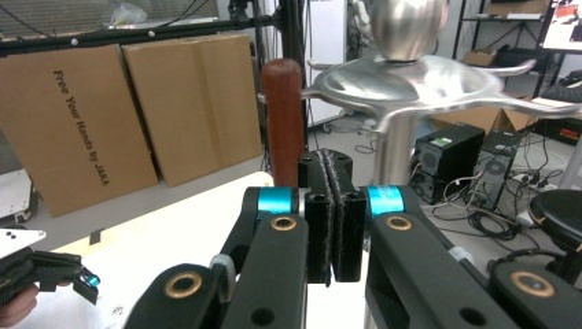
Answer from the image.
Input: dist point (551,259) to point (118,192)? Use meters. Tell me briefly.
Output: ~2.36 m
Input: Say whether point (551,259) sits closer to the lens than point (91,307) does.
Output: No.
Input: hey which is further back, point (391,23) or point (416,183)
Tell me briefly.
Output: That would be point (416,183).
